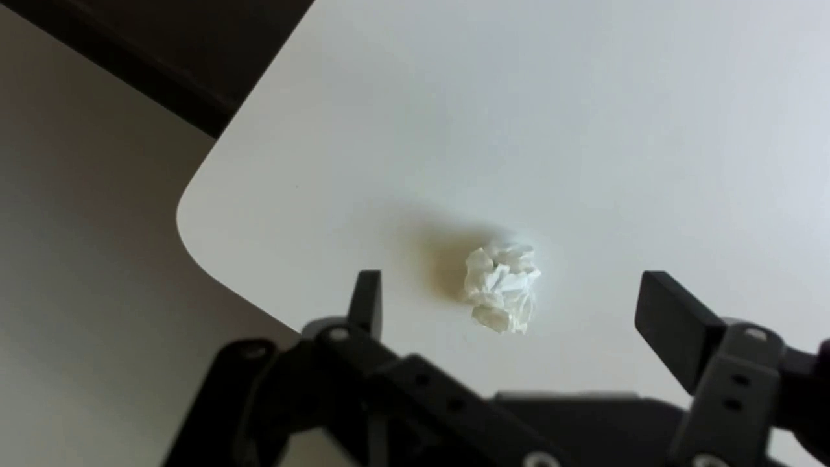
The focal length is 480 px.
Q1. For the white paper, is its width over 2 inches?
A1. no

